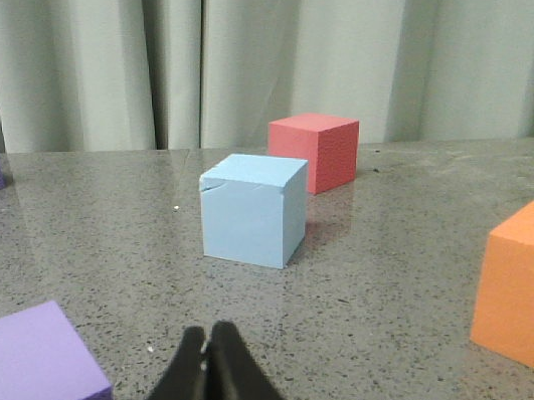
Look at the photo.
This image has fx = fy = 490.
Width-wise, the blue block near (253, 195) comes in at 78 mm.
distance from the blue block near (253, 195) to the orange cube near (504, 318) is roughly 154 mm
